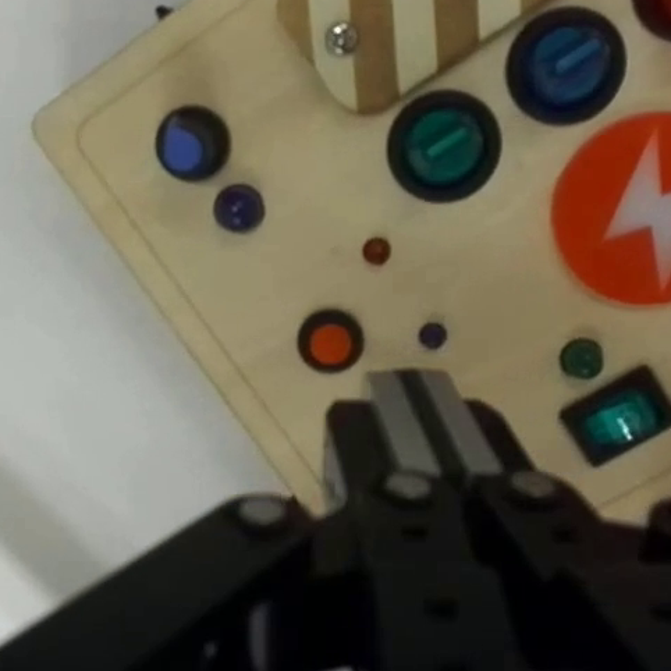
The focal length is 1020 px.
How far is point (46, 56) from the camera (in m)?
0.238
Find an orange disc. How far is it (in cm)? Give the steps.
Location: (656, 185)
Edge pixels: (654, 113), (654, 304)
Span in the image = 304 - 113 = 191 px
Actual span ≈ 3.7 cm
Distance = focal length · actual span / span in the image = 1020 · 3.7 / 191 = 19.8 cm
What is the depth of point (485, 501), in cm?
12.8
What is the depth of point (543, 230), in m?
0.203
